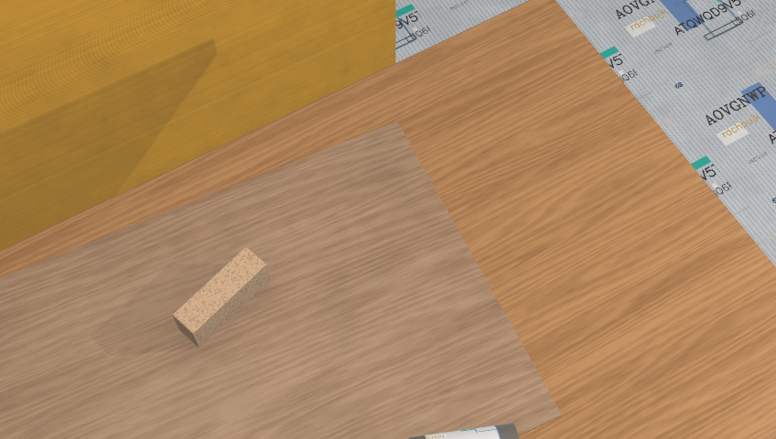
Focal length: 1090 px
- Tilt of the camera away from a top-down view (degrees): 28
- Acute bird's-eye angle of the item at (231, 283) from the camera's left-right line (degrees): 48
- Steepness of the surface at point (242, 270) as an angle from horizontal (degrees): 0
